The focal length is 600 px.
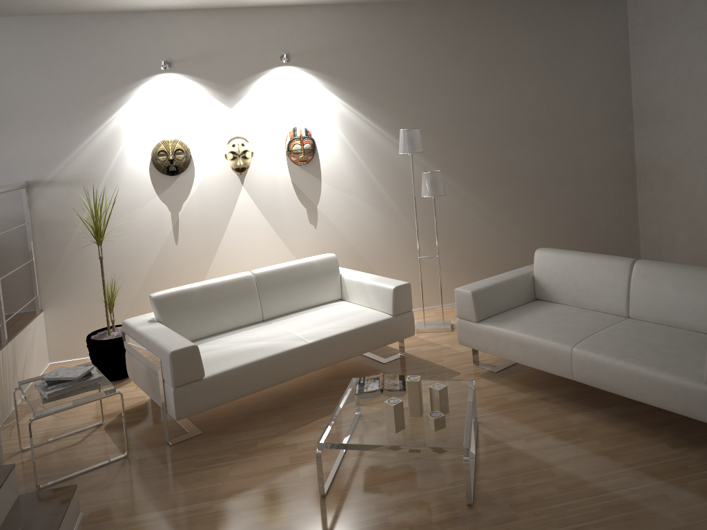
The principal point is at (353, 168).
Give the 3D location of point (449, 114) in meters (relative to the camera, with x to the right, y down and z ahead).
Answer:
(0.88, -0.49, 5.53)

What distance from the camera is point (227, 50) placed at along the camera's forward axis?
510cm

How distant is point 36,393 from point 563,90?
488 centimetres

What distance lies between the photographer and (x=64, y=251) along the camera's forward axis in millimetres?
4910

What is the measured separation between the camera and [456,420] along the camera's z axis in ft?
9.59

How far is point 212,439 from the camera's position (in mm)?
3448

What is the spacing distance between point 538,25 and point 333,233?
2728mm

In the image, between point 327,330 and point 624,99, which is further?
point 624,99

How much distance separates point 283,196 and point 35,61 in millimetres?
2255

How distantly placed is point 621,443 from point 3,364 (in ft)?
12.4

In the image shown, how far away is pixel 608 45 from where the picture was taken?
19.1 ft

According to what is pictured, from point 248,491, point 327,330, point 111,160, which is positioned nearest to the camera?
point 248,491

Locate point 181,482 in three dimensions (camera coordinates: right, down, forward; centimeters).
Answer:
(-86, 158, 303)

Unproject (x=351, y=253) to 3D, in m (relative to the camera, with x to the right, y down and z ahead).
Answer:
(-0.02, 0.76, 5.40)

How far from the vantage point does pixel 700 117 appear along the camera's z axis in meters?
5.09

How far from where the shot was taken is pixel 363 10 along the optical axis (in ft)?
17.5

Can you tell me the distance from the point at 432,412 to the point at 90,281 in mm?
3281

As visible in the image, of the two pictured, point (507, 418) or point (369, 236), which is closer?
point (507, 418)

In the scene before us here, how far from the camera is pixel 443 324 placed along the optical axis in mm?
4982

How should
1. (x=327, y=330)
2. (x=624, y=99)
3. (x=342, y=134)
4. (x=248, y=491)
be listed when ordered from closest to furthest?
(x=248, y=491), (x=327, y=330), (x=342, y=134), (x=624, y=99)

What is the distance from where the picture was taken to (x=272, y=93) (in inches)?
205

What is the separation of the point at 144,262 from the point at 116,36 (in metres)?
1.88

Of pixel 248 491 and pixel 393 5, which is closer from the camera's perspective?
pixel 248 491
